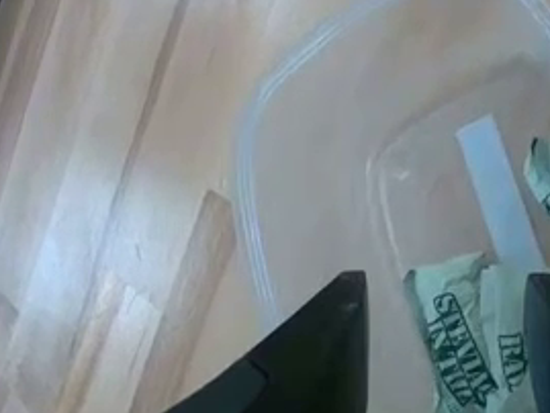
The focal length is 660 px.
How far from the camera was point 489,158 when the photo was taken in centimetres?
17.8

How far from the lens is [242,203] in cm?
23.2

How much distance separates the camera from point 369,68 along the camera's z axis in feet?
0.679

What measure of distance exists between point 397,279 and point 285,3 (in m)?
0.104

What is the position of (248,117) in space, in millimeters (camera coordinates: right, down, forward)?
(-8, -31, 232)

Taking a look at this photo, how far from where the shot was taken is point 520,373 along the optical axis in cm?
15.6

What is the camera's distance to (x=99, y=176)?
0.965 ft

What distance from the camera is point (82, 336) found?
29.6cm

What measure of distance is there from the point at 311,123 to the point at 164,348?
105 millimetres

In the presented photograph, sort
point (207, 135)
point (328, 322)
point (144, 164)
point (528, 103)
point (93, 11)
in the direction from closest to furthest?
1. point (328, 322)
2. point (528, 103)
3. point (207, 135)
4. point (144, 164)
5. point (93, 11)

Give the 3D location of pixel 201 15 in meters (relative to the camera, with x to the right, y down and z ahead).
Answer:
(-0.027, -0.073, 0.259)

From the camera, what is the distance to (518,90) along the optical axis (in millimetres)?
173

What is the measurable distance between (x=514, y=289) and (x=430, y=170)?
0.153ft

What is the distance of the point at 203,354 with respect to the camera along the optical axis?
24.8 cm

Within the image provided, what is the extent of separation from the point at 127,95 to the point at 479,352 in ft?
0.607

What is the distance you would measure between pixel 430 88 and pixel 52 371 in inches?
8.34

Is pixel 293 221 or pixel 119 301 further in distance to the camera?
pixel 119 301

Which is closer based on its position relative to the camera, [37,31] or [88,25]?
[88,25]

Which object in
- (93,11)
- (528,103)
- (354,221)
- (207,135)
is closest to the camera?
(528,103)

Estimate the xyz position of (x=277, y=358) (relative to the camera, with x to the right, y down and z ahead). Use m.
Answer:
(0.001, 0.017, 0.076)

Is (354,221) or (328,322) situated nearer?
(328,322)

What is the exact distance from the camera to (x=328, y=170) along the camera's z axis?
216mm
